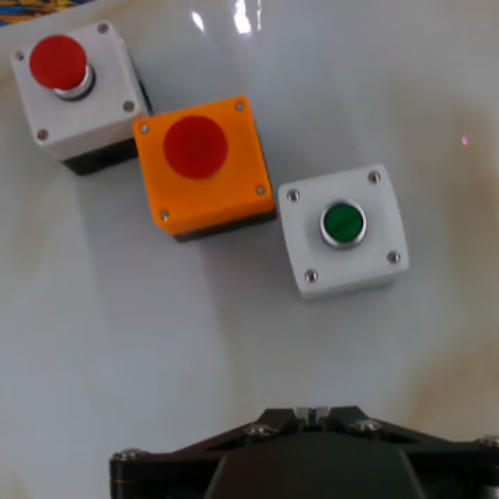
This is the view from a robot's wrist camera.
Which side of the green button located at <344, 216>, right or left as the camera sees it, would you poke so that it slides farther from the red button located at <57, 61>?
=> Left
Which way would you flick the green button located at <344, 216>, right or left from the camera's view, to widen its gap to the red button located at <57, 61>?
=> Right
